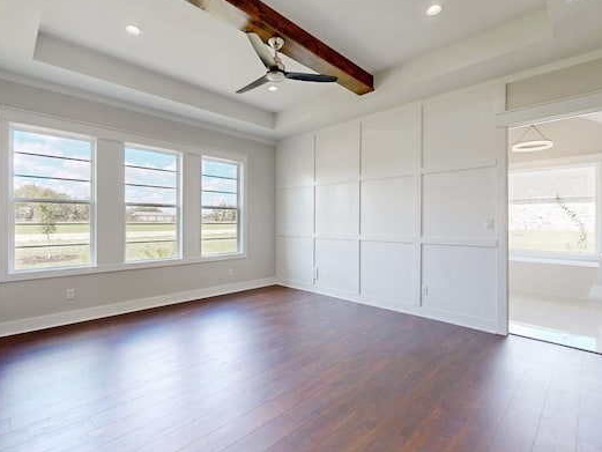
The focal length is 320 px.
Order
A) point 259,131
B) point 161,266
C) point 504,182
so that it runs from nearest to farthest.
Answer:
point 504,182, point 161,266, point 259,131

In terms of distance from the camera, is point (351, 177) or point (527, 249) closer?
point (351, 177)

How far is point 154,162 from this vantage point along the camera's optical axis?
473 cm

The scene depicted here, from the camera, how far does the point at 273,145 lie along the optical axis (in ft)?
21.1

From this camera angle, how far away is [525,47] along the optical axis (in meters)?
3.08

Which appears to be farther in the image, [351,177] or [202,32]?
[351,177]

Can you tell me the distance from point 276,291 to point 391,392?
3500 mm

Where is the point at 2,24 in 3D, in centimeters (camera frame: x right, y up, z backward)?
(-255, 172, -252)

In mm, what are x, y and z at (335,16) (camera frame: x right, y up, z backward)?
(320, 1984, -2981)

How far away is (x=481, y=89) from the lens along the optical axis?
3889 millimetres

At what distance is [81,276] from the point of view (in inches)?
156

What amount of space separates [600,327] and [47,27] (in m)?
6.94

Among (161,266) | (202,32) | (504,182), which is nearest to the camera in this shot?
(202,32)

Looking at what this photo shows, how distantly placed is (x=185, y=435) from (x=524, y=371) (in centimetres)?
279

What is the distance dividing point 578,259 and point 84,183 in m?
8.05

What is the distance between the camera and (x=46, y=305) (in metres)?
3.67

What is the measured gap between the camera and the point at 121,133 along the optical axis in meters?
4.27

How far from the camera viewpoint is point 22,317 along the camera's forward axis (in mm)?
3491

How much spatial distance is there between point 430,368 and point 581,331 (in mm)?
2370

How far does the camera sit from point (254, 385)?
2.51 m

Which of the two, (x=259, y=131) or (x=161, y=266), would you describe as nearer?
(x=161, y=266)

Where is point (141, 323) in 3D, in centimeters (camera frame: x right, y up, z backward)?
(-202, -122, -390)

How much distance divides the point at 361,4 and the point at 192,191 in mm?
3574
